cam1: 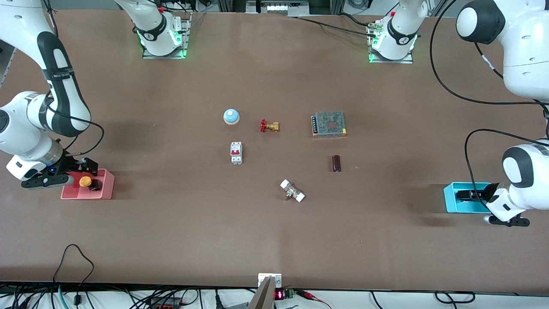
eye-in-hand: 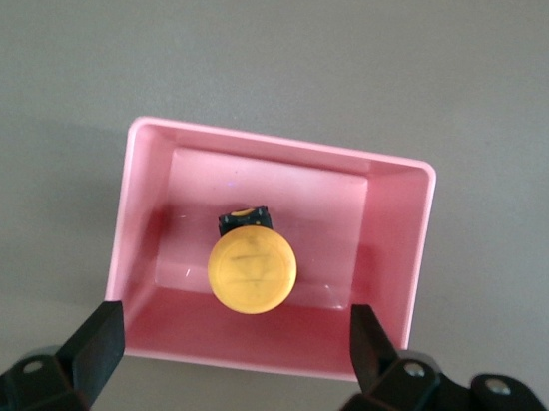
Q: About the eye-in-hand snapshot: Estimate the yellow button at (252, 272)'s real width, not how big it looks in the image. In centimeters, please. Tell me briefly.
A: It's about 3.8 centimeters across.
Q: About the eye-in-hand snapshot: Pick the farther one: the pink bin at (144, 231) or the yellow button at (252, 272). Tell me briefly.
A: It would be the pink bin.
